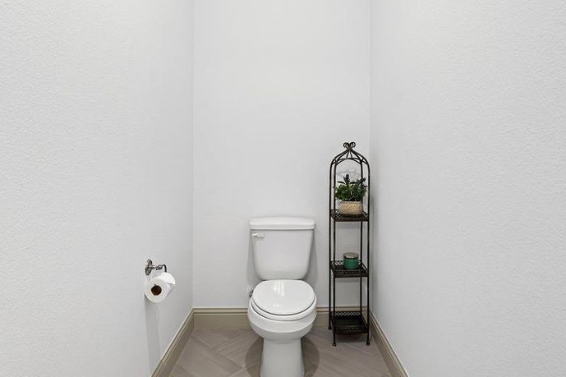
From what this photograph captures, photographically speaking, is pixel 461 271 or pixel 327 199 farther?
pixel 327 199

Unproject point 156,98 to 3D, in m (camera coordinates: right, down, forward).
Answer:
(-0.57, -0.41, 1.70)

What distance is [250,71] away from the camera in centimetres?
237

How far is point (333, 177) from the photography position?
2.31 meters

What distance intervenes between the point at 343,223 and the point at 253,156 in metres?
0.73

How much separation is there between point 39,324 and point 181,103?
4.72ft

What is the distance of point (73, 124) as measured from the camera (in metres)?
1.05

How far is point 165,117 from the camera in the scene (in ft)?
5.99

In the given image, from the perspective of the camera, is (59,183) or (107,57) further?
(107,57)

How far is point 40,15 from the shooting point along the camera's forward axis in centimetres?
93

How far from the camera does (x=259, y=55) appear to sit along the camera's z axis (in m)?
2.37

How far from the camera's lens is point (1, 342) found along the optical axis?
78 cm

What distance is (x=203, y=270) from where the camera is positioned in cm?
238

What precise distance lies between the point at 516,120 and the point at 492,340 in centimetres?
56

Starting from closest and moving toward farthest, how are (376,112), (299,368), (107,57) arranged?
(107,57) < (299,368) < (376,112)

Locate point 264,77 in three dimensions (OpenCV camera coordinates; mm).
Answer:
(-112, -708, 2371)

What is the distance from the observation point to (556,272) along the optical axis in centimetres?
69

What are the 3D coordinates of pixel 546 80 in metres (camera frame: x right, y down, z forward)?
(0.54, -0.22, 0.73)

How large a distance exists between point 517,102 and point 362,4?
1823 millimetres

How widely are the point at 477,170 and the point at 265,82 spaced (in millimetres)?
1646

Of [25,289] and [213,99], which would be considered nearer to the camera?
[25,289]

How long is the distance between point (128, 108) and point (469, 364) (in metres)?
1.43

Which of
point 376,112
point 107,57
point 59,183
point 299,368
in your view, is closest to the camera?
point 59,183
